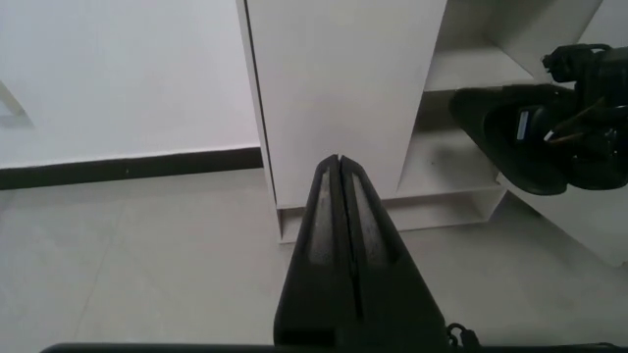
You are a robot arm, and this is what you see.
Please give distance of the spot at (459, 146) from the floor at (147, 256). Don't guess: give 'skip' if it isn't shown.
About 70.3 centimetres
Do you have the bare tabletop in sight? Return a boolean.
False
